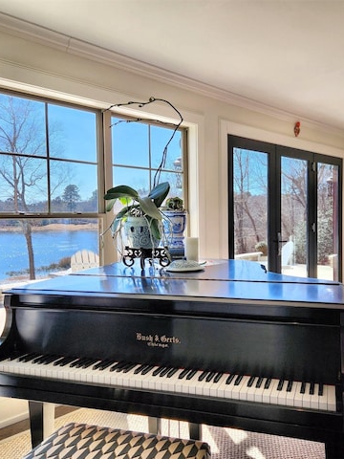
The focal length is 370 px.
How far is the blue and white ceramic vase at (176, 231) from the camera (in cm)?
221.9
